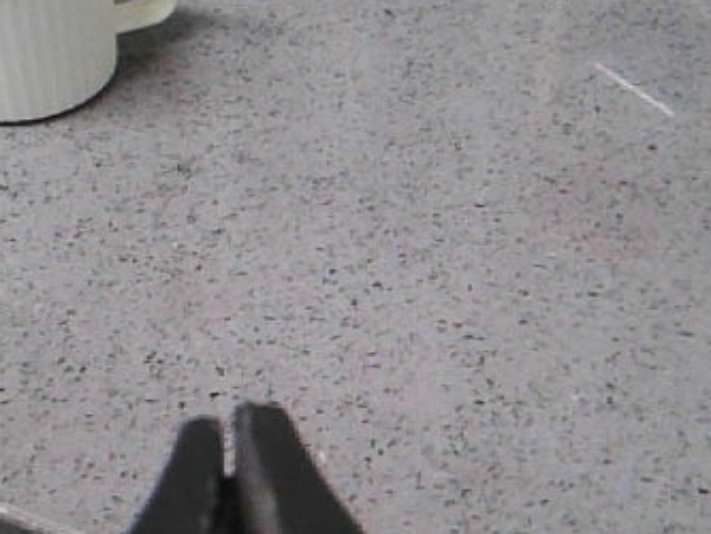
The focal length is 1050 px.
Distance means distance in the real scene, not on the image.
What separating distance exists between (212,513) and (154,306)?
236 millimetres

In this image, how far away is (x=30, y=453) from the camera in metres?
0.281

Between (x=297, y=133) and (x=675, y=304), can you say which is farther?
(x=297, y=133)

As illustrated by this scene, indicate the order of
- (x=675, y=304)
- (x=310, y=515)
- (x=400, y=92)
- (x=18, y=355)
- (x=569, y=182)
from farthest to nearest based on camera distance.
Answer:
(x=400, y=92)
(x=569, y=182)
(x=675, y=304)
(x=18, y=355)
(x=310, y=515)

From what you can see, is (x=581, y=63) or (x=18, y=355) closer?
(x=18, y=355)

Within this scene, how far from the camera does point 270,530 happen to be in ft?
0.290

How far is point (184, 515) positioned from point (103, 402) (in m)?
0.213

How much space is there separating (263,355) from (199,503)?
0.220 meters

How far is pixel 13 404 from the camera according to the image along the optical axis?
0.291m

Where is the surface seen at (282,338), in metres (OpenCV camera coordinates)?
(-0.022, 0.021, 0.316)

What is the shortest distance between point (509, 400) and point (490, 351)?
0.059 ft

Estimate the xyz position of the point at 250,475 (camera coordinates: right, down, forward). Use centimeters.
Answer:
(-1.0, 1.9, 9.8)

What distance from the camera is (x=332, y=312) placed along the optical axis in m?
0.326

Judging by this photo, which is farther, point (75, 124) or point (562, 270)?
point (75, 124)

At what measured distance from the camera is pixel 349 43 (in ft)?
1.417

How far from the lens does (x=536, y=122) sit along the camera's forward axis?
0.400m

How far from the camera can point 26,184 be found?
1.170ft

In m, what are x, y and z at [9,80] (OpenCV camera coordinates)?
(-0.124, -0.067, 0.364)

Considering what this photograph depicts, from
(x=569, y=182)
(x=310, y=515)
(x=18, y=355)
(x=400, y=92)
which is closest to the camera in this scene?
(x=310, y=515)

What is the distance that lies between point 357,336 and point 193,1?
201mm

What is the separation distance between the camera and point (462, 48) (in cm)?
43.4

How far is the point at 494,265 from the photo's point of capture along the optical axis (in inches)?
13.59

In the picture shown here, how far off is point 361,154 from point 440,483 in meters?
0.137
